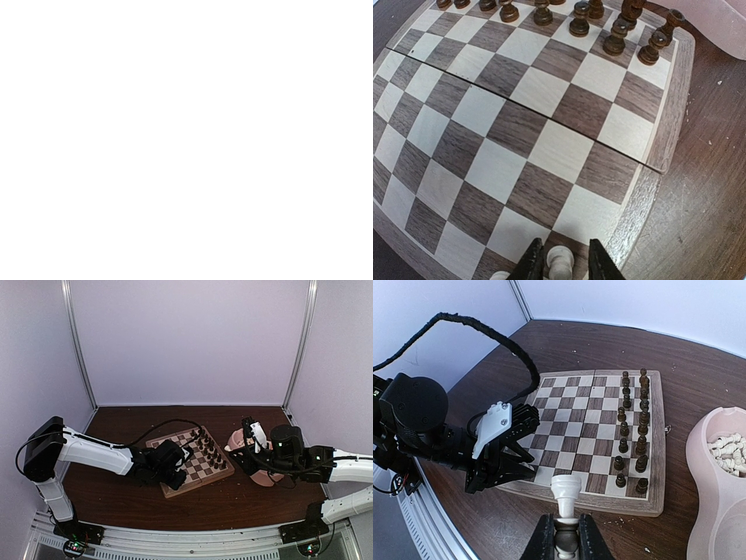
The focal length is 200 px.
The lateral correction needed for the board at [518, 128] is to the left.
The board at [518, 128] lies ahead of the gripper tips, along the gripper axis, by 47 mm.
In the gripper frame, the board at [518, 128]'s up/down displacement from the approach line is 48 mm up.
